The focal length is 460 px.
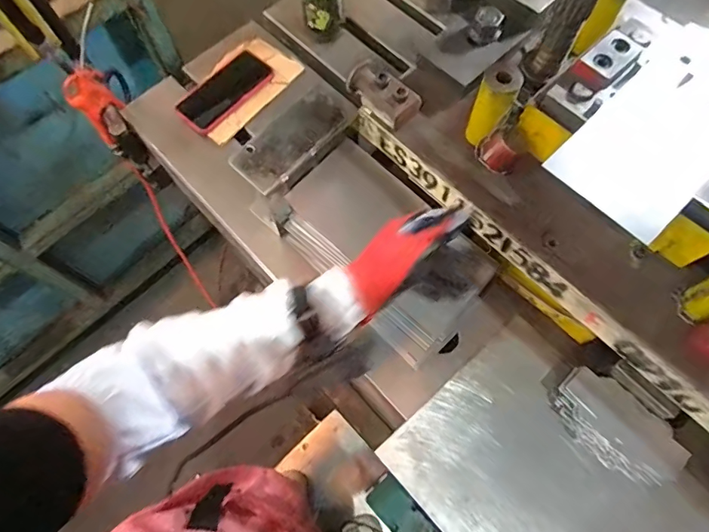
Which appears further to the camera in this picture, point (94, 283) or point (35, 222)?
point (94, 283)

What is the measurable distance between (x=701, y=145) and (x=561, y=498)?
424 millimetres

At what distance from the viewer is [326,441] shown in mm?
1350

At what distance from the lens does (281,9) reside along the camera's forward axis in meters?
0.825

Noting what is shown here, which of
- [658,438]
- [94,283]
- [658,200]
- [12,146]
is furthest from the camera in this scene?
[94,283]

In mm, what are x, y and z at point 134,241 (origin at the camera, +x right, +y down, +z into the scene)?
(-728, -80, 1518)

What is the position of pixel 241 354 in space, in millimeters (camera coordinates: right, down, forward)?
(-95, 74, 388)

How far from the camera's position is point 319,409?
1.383 meters

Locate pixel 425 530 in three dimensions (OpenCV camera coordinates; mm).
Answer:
(183, 681, 1198)

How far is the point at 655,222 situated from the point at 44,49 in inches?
34.44

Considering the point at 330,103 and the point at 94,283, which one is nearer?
the point at 330,103

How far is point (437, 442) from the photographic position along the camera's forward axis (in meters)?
0.570

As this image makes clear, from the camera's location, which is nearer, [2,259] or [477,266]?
[477,266]

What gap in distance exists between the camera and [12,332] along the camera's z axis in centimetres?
137.7

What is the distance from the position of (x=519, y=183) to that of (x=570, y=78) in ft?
0.393

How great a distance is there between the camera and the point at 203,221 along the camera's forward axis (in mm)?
1646

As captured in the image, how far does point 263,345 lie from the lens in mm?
390

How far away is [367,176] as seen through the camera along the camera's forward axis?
59.0cm

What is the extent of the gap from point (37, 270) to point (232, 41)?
3.087 ft

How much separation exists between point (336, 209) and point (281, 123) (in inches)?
5.08

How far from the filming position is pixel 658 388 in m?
0.512

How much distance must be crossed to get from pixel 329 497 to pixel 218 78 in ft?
3.698

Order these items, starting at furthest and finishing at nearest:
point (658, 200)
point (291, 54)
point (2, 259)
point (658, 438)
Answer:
point (2, 259), point (291, 54), point (658, 438), point (658, 200)
